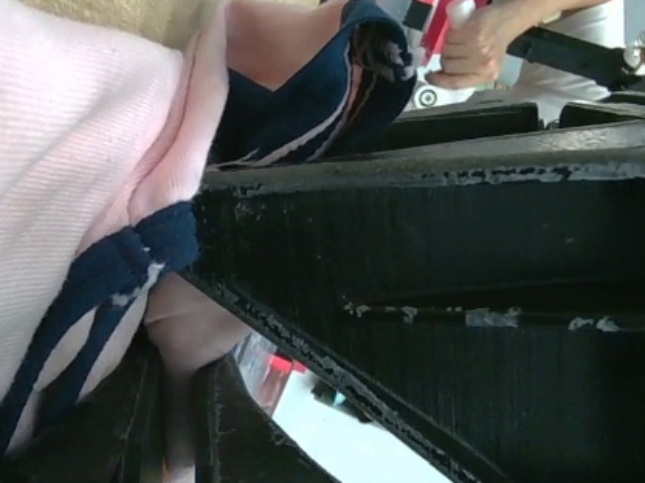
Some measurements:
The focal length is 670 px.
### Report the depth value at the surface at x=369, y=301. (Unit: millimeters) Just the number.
106

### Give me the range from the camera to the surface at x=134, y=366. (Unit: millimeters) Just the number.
115

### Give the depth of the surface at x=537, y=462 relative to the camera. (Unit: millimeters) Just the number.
110

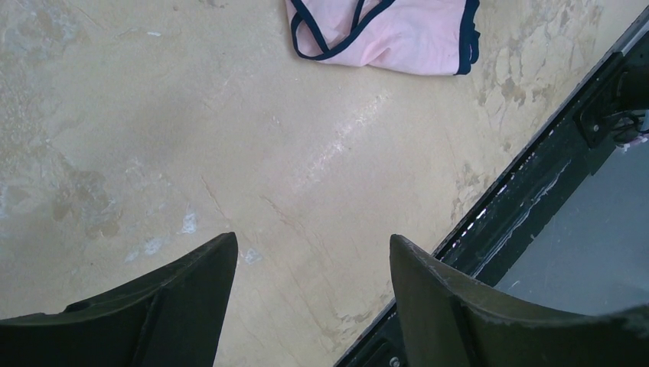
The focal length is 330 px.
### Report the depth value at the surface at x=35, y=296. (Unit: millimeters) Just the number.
267

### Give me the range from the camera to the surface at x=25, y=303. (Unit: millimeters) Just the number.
265

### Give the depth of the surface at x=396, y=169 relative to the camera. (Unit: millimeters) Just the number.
378

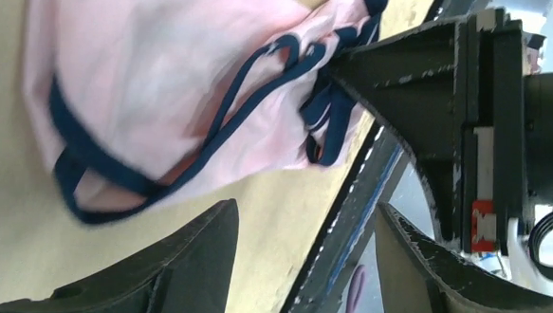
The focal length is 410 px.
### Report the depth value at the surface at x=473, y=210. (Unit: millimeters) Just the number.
148

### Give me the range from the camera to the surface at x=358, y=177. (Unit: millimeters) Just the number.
355

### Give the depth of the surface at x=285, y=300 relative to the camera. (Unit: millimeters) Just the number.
357

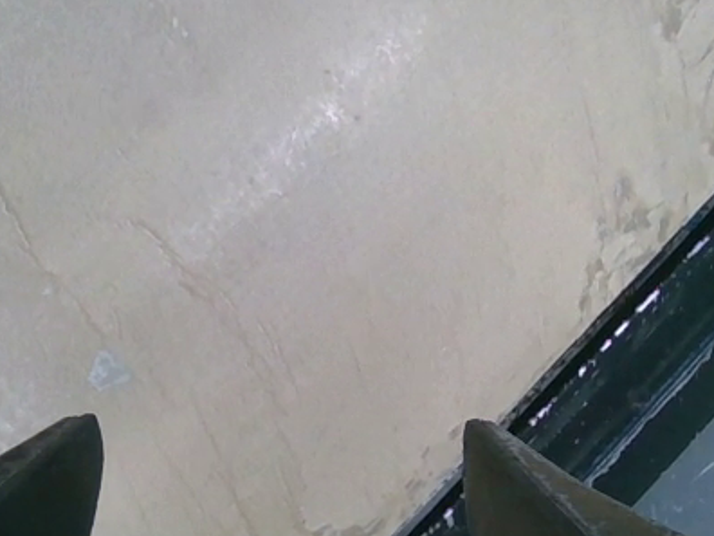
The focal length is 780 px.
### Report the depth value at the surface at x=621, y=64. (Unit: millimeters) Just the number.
404

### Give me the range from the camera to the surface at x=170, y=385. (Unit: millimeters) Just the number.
325

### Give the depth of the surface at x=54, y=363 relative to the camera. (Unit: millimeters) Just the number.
299

